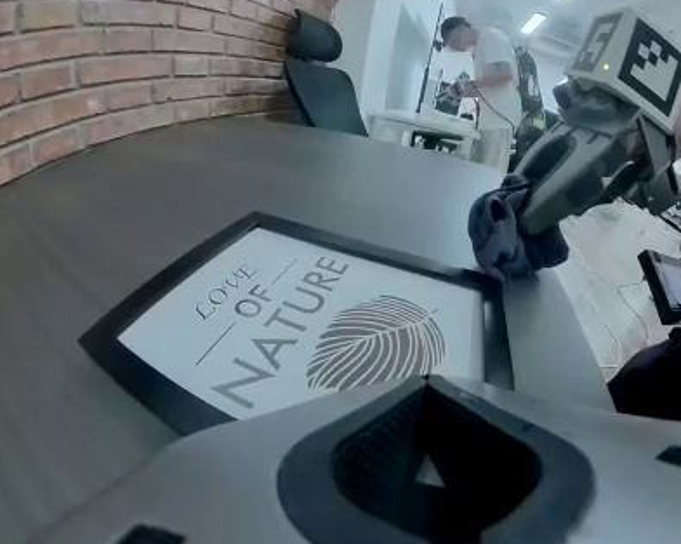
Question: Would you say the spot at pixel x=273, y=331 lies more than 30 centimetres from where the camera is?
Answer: nope

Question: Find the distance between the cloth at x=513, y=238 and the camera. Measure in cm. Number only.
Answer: 16.7

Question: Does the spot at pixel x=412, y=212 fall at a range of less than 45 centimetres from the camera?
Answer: yep

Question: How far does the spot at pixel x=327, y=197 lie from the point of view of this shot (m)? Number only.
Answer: 0.288

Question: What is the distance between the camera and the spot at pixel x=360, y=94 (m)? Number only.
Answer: 1.148

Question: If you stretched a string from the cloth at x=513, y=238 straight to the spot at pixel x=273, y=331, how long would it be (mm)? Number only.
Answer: 174

